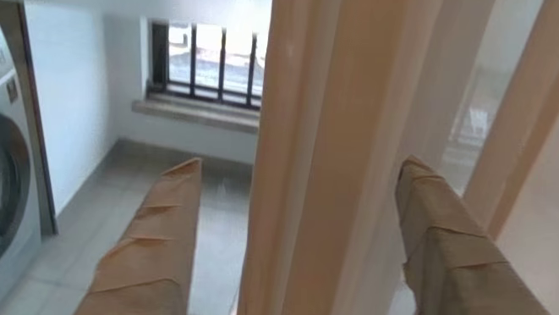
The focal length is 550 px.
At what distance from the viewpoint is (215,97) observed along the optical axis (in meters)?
2.123

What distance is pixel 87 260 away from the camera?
5.769 ft

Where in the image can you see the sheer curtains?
(339, 150)

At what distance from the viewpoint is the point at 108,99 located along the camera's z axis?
6.898 feet

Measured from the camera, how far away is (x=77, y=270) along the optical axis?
67.69 inches

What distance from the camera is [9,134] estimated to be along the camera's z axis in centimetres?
144.3
